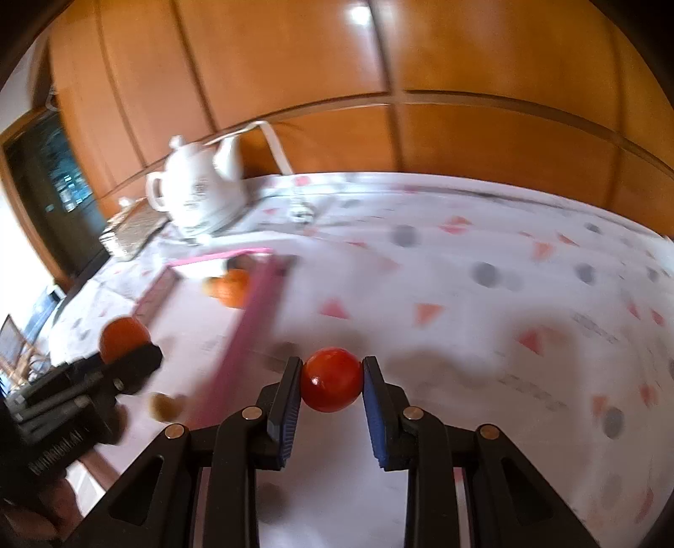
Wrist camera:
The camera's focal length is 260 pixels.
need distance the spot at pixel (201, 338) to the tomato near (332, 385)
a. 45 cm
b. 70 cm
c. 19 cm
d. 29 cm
c.
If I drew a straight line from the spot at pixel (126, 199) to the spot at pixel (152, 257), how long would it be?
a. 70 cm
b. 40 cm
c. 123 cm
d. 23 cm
d.
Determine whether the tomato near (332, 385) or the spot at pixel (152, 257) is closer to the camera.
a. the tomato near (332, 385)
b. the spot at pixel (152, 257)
a.
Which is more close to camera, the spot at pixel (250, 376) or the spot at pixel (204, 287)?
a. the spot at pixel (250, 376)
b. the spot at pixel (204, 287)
a.
